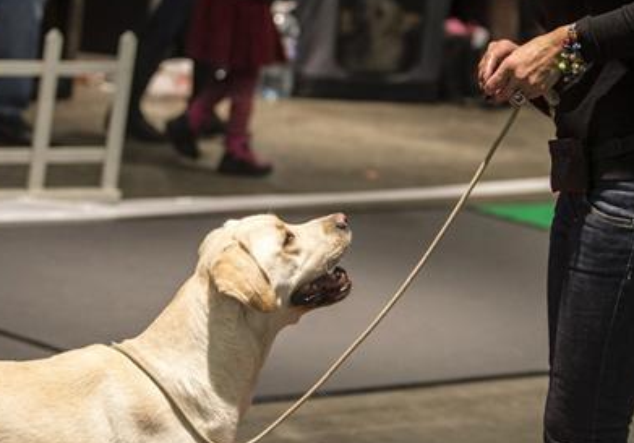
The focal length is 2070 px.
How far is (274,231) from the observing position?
3737mm

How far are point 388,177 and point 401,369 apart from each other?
3.64 meters

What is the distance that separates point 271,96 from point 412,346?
19.2 ft

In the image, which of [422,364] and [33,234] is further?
[33,234]

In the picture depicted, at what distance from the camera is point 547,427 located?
12.5 feet

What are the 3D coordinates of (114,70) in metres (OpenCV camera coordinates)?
(-0.87, -0.65, 8.87)

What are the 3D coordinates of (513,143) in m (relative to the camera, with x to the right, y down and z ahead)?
(1.13, -0.45, 12.00)

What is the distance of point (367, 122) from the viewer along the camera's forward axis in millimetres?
12198

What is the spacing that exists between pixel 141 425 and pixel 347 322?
3687 mm

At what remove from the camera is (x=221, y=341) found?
3721 millimetres

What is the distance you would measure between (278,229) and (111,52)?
915cm

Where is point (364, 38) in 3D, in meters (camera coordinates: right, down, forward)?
(0.29, -1.15, 12.98)

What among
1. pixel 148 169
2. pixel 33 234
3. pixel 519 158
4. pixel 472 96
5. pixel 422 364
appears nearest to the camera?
pixel 422 364

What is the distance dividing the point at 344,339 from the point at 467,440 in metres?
1.05

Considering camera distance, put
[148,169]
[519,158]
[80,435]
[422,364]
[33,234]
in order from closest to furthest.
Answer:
1. [80,435]
2. [422,364]
3. [33,234]
4. [148,169]
5. [519,158]

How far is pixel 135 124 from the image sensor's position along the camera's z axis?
10.5 metres

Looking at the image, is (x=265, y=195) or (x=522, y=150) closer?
(x=265, y=195)

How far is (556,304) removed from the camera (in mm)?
3802

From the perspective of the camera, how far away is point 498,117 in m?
13.0

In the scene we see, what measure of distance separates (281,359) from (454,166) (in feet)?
14.3

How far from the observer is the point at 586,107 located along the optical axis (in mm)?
3697

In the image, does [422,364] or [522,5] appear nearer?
[422,364]

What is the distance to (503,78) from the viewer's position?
3.54 metres
